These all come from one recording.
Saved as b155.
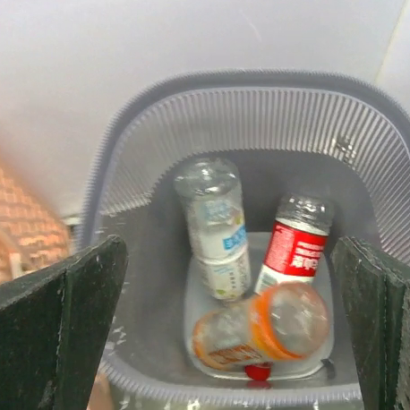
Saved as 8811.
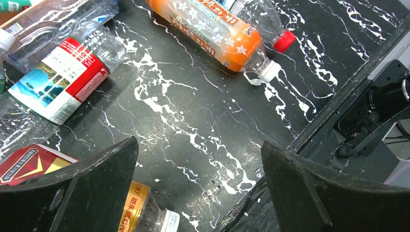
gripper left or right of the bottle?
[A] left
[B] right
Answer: B
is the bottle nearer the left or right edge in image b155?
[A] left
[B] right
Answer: B
